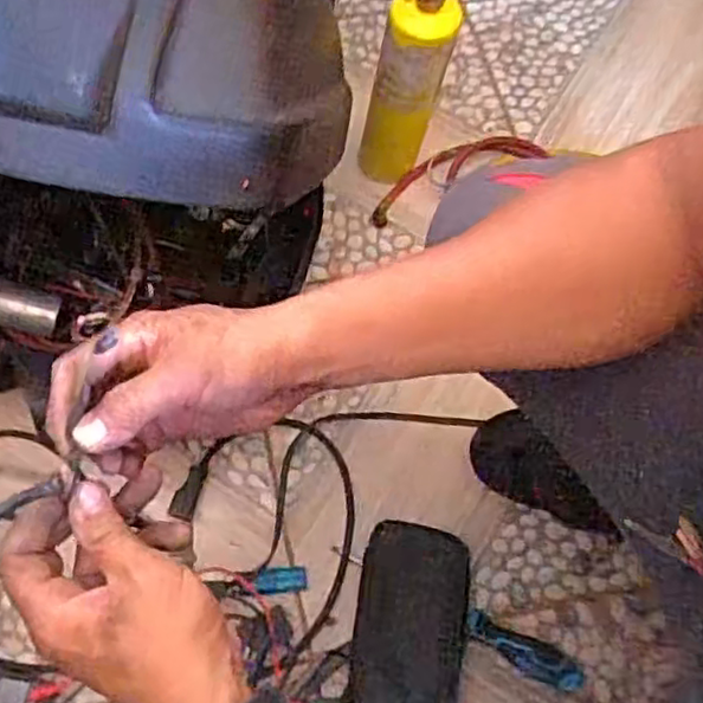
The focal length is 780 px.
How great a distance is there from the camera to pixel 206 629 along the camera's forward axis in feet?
1.222

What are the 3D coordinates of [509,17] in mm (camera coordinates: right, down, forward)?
(218, -475, 1121)

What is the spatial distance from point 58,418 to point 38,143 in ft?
0.705

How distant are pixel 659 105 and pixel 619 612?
2.216ft

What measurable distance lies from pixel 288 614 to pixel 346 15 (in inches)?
31.69

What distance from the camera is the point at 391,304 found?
41.5cm

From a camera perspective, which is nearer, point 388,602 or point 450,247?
point 450,247

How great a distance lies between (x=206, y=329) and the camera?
0.393 meters

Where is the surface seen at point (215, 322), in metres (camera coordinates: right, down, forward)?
(-0.071, -0.016, 0.398)

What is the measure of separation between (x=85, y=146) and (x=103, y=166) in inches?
0.68

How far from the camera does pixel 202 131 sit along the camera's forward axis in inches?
19.97

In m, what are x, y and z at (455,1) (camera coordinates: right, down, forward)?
(0.142, -0.498, 1.116)

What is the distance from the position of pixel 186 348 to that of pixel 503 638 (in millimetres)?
547

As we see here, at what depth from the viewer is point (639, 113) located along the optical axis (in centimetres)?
110.1

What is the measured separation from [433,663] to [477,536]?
137 mm

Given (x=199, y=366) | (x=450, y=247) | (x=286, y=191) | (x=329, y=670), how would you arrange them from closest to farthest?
1. (x=199, y=366)
2. (x=450, y=247)
3. (x=286, y=191)
4. (x=329, y=670)

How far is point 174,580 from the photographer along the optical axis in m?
0.375

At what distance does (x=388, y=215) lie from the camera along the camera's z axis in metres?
0.967

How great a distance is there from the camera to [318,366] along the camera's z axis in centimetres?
41.5

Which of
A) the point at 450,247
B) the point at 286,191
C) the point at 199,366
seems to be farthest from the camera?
the point at 286,191

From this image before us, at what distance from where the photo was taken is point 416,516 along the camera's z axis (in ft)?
2.777

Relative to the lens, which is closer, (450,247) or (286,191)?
(450,247)
